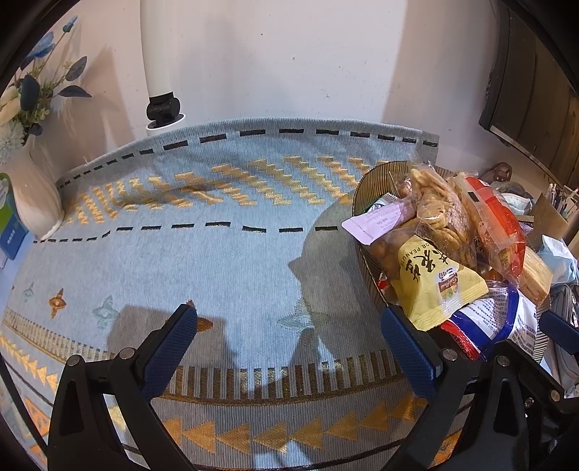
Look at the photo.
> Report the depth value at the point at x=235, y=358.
Approximately 5.8 in.
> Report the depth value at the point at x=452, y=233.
Approximately 4.7 in.
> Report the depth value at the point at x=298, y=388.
Approximately 5.3 in.
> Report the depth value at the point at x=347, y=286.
Approximately 7.8 in.
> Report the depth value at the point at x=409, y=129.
Approximately 9.3 in.
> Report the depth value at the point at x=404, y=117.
Approximately 10.4 in.
